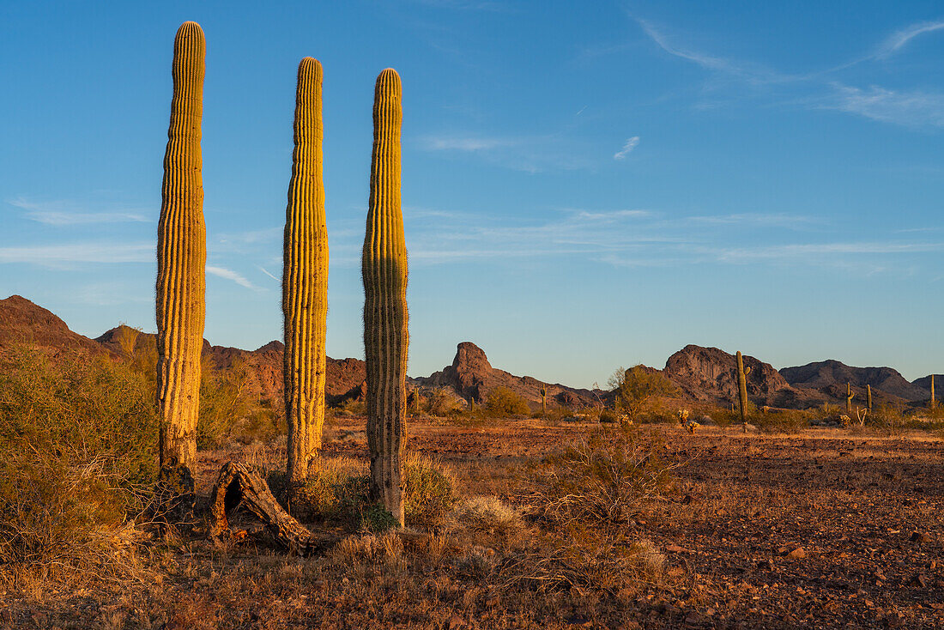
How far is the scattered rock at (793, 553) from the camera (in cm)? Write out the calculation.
Opposite edges: (778, 552), (805, 553)
Real span ≈ 31.2 cm
Span in the image = √((805 − 778)² + (553 − 552)²) = 27 px
Focal length ≈ 650 px
Distance = focal length × real span ÷ span in the image = 650 × 31.2 ÷ 27 = 751.1 cm
